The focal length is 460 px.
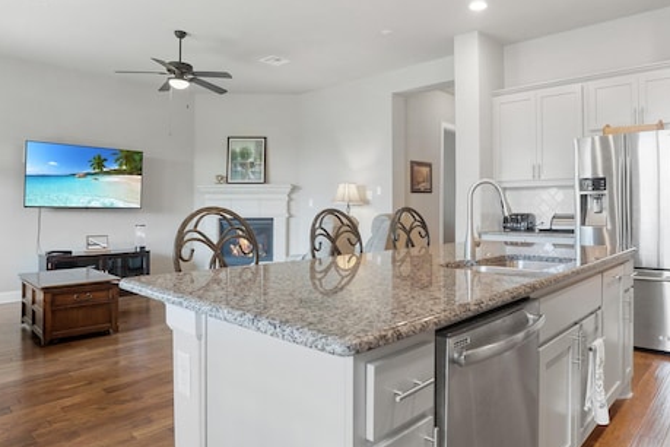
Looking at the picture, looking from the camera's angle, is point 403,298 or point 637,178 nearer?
point 403,298

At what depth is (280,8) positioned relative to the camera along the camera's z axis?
412 cm

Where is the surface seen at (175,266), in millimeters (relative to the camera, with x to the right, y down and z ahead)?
(-599, 161, 1854)

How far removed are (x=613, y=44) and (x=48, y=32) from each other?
18.3 feet

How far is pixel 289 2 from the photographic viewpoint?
399 cm

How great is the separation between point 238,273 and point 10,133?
216 inches

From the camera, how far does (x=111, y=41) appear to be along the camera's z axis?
508cm

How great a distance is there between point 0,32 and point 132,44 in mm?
1172

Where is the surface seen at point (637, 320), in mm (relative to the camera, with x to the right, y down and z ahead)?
(2344, 754, 3382)

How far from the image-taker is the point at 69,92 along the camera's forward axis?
6.16 meters

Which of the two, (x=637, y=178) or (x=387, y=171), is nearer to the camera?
(x=637, y=178)

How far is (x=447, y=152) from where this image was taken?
7274 mm

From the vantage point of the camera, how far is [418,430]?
98cm

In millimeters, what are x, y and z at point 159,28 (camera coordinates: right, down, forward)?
(-1702, -1926, 4672)

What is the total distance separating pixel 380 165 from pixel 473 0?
2.69 m

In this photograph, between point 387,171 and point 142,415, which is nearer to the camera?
point 142,415

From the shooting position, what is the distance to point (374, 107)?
6.22m

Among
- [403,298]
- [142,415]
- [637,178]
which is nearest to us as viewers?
[403,298]

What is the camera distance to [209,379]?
4.11 feet

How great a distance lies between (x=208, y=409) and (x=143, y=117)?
629cm

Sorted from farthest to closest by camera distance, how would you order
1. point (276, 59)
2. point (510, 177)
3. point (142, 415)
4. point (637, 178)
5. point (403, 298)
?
point (276, 59)
point (510, 177)
point (637, 178)
point (142, 415)
point (403, 298)

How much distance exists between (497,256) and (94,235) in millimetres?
5573

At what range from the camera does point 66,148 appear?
5985mm
